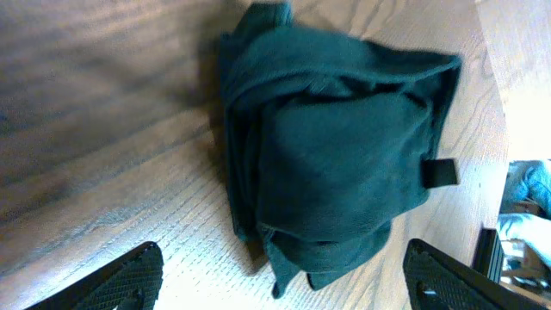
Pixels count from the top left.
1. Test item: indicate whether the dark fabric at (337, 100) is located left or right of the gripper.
right
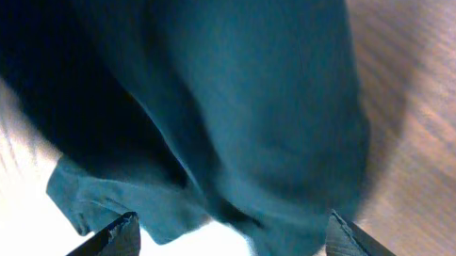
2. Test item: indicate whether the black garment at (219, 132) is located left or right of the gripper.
left
